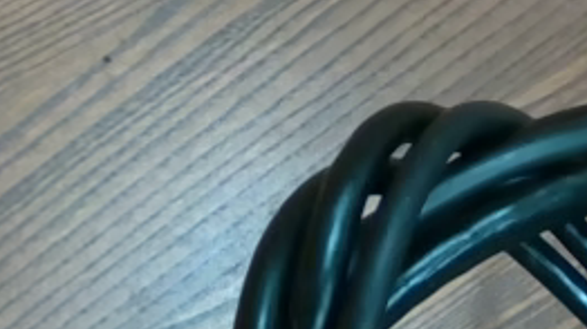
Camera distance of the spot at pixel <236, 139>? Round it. approximately 31cm
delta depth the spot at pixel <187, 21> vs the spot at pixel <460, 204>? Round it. approximately 23cm
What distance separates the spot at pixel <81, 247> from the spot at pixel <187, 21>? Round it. approximately 11cm
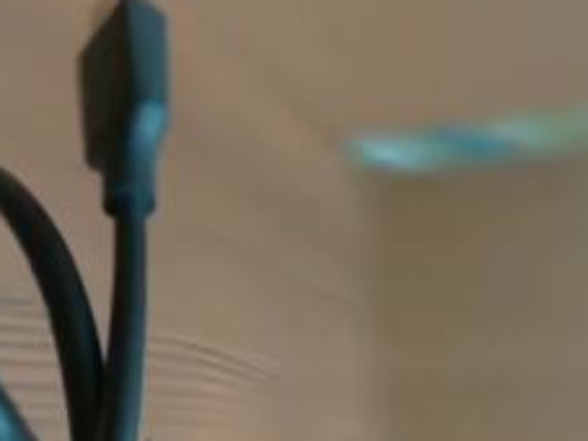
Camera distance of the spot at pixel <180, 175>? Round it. approximately 59cm
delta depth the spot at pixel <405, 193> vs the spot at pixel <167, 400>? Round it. approximately 44cm
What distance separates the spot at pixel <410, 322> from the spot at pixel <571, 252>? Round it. approximately 17cm
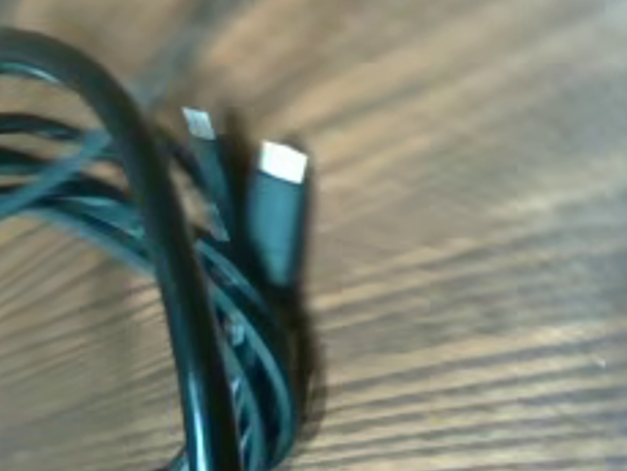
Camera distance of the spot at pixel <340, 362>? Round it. approximately 19cm
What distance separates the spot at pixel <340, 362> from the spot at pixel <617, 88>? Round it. approximately 8cm
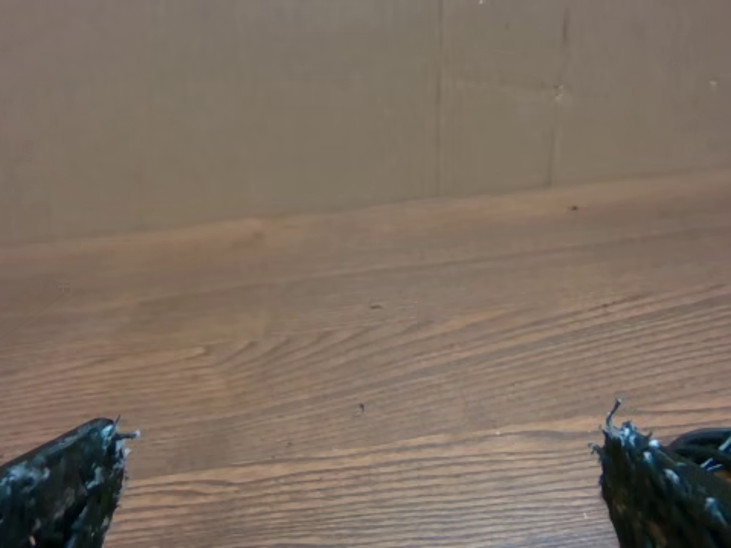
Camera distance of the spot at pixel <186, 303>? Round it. approximately 46cm
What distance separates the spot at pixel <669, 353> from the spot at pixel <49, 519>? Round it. approximately 38cm
